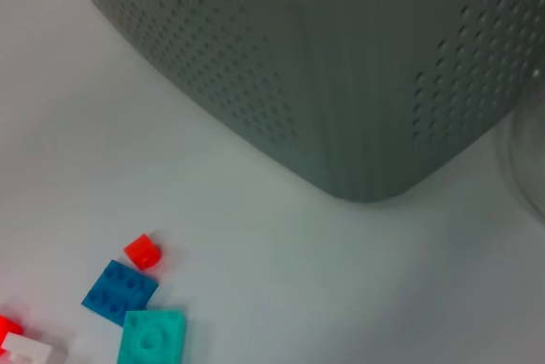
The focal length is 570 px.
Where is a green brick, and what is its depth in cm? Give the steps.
Location: (151, 345)
Edges: (122, 338), (184, 342)
Size in pixels = √((184 − 122)² + (342 − 338)²) = 62 px
Real size ≈ 3.4 cm
Distance = focal length × real size ÷ size in pixels = 570 × 3.4 ÷ 62 = 31.3 cm
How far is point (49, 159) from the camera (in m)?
0.399
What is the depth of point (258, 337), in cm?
30.6
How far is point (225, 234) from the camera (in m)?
0.340
